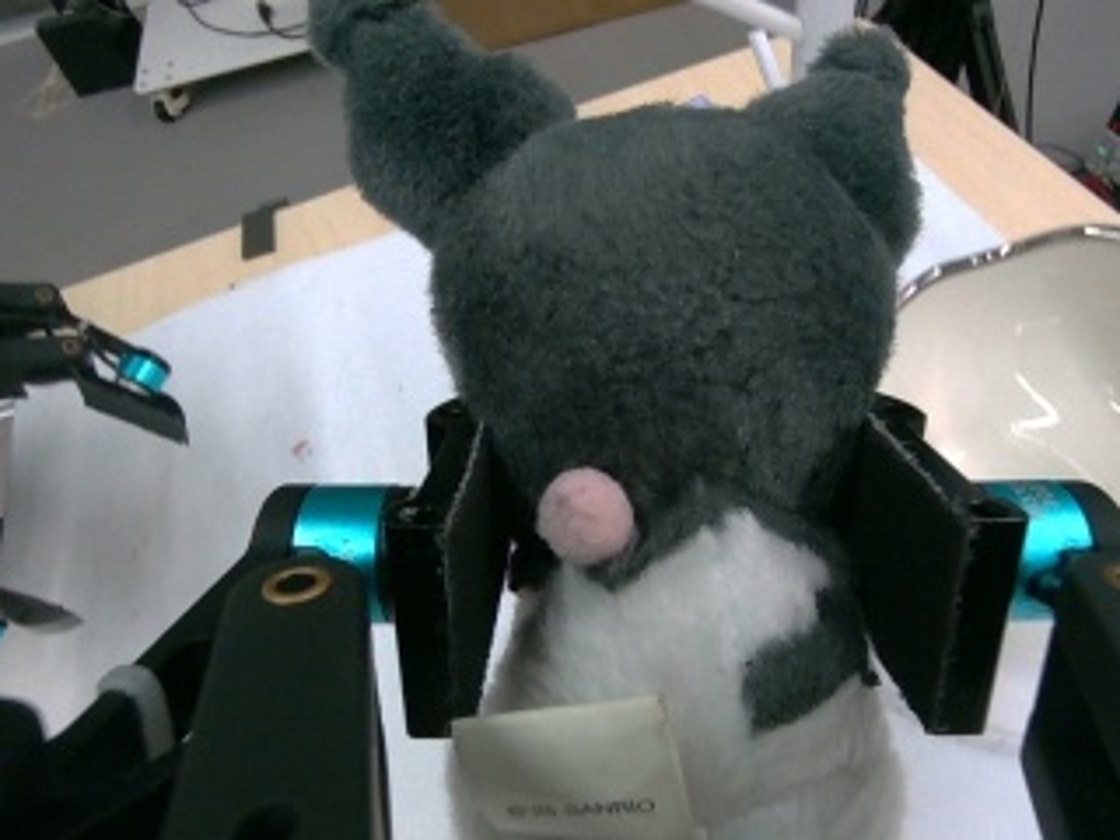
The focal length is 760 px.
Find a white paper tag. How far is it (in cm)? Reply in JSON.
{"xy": [568, 768], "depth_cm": 7.4}
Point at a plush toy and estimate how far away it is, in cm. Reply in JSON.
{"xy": [666, 243], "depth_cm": 8.2}
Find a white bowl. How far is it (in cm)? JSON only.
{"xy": [1104, 358], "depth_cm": 25.4}
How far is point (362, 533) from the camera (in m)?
0.081
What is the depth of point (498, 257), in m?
0.086
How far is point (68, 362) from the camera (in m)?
0.274
